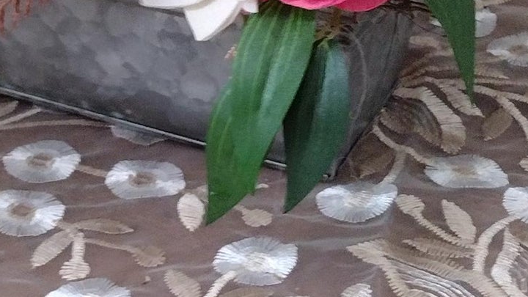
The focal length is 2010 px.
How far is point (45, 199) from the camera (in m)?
0.897
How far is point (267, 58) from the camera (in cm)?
82.3
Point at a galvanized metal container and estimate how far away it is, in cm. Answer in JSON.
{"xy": [125, 50], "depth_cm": 92.1}
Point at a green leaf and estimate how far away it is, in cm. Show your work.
Position in the image: (255, 101)
Opposite edges: (210, 221), (291, 5)
Apparent size = √((291 - 210)² + (221 - 5)²) = 231 px
Actual size ≈ 9.5 cm
Depth = focal length · actual size / apparent size = 2010 · 9.5 / 231 = 82.7 cm
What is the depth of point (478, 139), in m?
0.948
